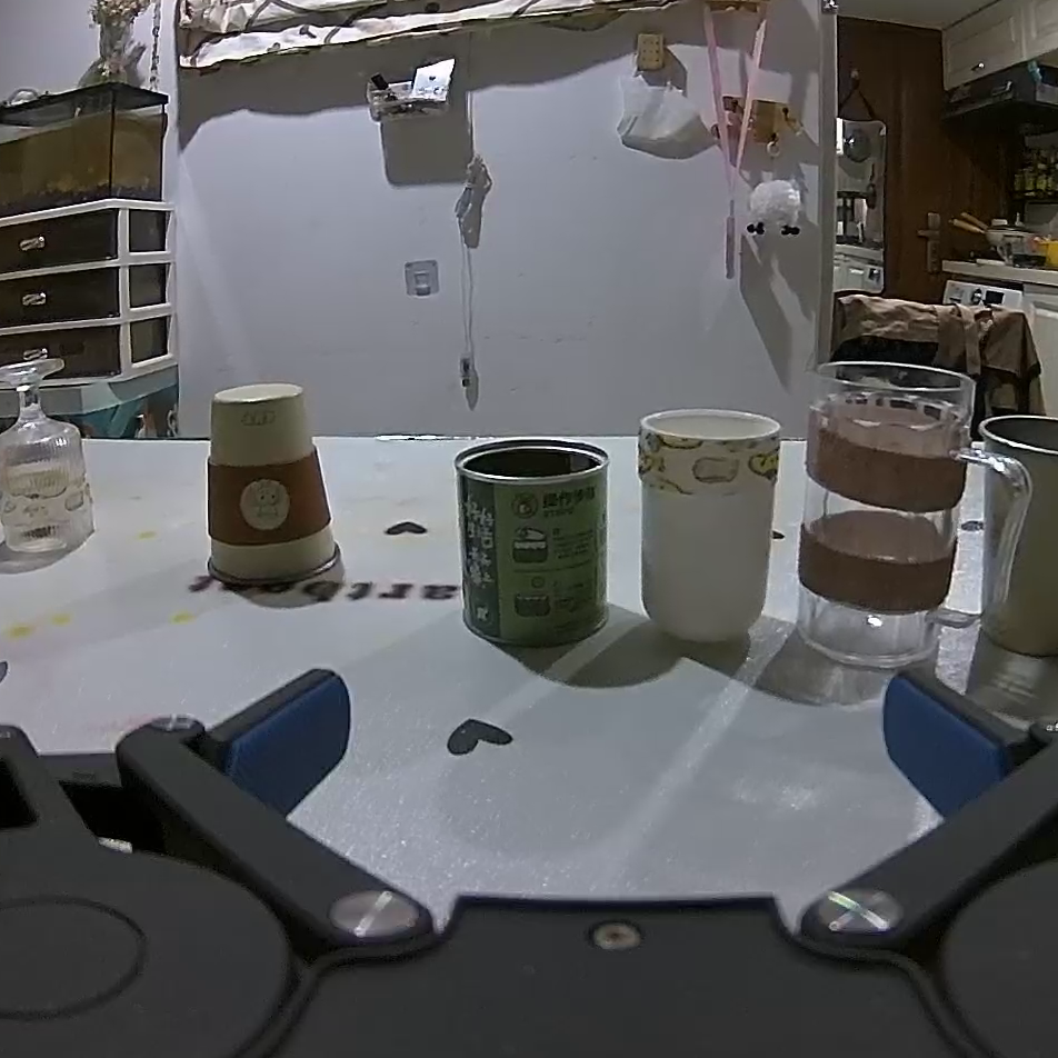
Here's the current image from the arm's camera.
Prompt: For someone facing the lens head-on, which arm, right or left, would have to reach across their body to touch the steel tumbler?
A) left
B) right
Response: B

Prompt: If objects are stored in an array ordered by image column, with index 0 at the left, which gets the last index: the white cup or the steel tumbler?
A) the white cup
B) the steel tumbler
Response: B

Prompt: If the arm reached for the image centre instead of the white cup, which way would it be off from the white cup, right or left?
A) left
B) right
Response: A

